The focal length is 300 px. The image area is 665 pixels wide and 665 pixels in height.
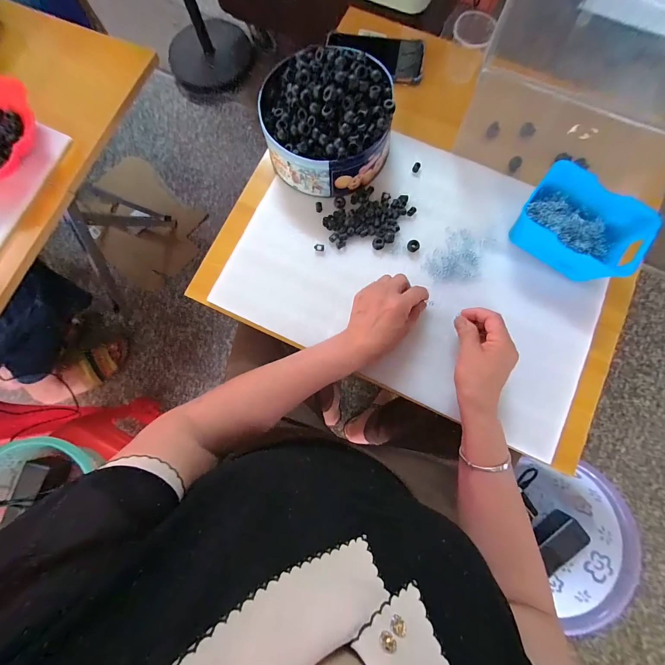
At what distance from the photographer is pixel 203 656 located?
5.37 inches

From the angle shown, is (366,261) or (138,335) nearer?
(366,261)

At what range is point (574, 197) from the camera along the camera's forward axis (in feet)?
1.348

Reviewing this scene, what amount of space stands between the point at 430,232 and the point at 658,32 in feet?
1.483

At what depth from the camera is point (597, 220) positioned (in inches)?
16.19

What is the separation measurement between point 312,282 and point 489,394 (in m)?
0.276

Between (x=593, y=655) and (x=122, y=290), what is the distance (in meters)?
1.638

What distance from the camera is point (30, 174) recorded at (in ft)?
1.604

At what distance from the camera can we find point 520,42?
1.846 feet

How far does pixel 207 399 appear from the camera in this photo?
33.3cm

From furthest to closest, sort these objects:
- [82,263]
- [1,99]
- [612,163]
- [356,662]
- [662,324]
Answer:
[662,324] > [82,263] > [1,99] > [612,163] > [356,662]

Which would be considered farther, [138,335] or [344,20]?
[138,335]

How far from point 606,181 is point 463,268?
0.278 metres

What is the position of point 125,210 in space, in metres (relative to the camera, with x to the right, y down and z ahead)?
(-0.773, -0.454, 1.115)

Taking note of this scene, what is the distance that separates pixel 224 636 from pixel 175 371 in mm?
926

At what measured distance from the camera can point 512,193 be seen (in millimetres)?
455

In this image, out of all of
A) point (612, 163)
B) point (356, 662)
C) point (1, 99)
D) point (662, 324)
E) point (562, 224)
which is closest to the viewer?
point (356, 662)

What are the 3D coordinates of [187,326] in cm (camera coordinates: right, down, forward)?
(-46.7, -2.0, 96.0)

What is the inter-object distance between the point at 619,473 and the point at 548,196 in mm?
913

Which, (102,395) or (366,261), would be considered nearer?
(366,261)

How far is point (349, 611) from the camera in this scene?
0.566 feet

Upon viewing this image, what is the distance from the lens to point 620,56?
490 mm

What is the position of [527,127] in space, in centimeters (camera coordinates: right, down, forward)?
(30.8, -32.3, 47.2)
